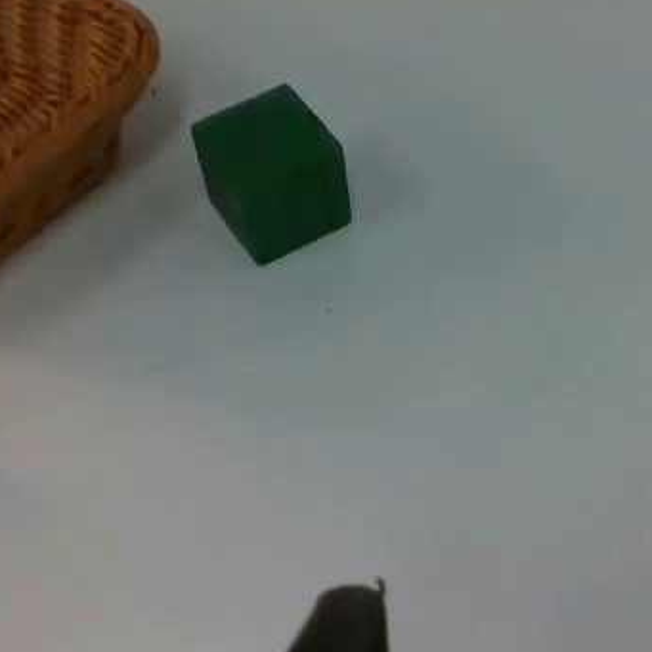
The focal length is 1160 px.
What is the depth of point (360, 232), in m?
0.530
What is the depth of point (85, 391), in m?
0.482
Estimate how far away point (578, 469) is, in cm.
45.4
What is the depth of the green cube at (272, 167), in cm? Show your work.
Actual span ≈ 6.8 cm
Edge pixels: (240, 102), (311, 244)
Span in pixels = √((311 − 240)² + (244 − 102)²) = 159 px
Depth = focal length × actual span / span in pixels = 1160 × 6.8 / 159 = 49.6 cm
